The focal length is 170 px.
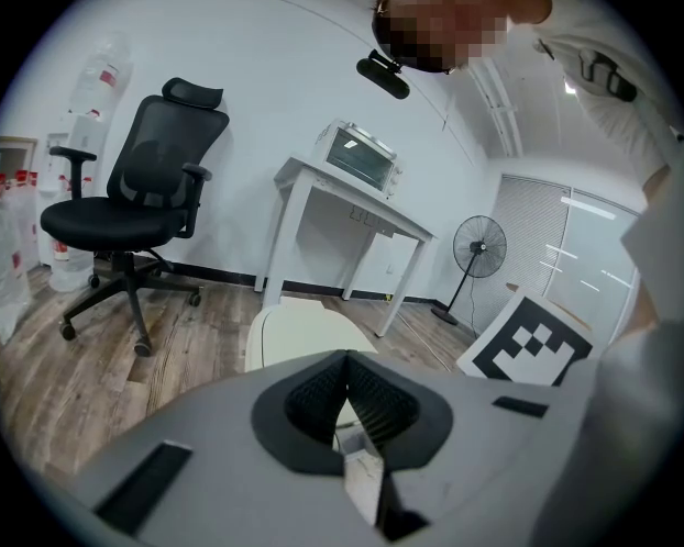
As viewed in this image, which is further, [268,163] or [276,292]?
[268,163]

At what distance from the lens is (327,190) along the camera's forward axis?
0.526 meters

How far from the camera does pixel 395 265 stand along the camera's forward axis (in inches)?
67.18

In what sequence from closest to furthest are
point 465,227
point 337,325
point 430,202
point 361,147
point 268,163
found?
1. point 337,325
2. point 361,147
3. point 268,163
4. point 430,202
5. point 465,227

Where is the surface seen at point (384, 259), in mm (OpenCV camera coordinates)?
(415, -135, 1593)

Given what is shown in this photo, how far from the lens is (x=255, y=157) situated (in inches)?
30.81

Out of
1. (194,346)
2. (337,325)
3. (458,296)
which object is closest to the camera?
(337,325)

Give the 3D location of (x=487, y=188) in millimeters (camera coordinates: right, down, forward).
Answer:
(2271, -1322, 1911)

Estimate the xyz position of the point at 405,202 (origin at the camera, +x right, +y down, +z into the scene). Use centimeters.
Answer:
(59.2, -66.5, 142.7)

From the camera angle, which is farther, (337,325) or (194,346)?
(194,346)

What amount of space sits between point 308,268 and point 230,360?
0.832 metres

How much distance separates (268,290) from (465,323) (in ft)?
8.655

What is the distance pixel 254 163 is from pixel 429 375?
114.5 centimetres

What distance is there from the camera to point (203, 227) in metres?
0.801

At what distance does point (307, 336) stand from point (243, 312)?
71.9cm

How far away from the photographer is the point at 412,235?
35.89 inches

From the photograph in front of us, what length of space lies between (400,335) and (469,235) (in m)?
1.608

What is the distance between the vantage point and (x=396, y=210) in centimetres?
65.8

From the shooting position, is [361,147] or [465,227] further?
[465,227]

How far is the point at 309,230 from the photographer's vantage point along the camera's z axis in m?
1.131

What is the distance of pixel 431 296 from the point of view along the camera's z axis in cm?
238.9

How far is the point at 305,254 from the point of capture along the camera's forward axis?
1.190 metres

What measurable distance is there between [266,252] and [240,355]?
622 millimetres
